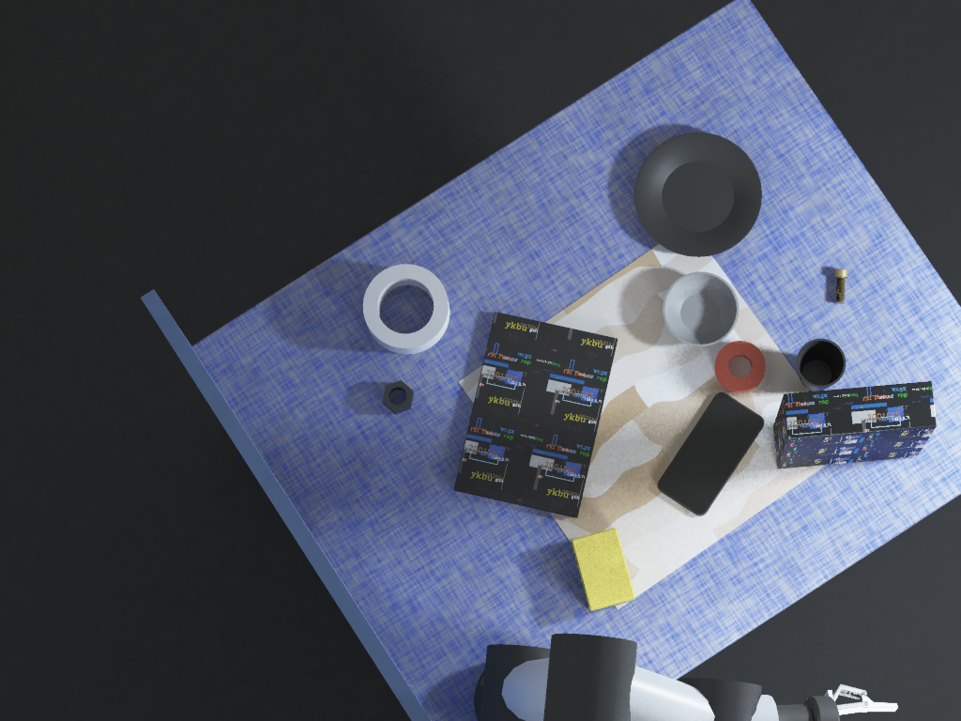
Relative to the camera, the bolt @ <840, 284> sits at a depth of 16 ft.
The 3D distance between the phone @ <710, 453> and the bolt @ <840, 284> comes to 1 ft.
The bowl @ <700, 309> appears at a camera distance of 16 ft.
Of the two, pixel <709, 323> and pixel <90, 310>, the farther is pixel <90, 310>.
The phone @ <710, 453> appears at a camera distance of 16 ft.
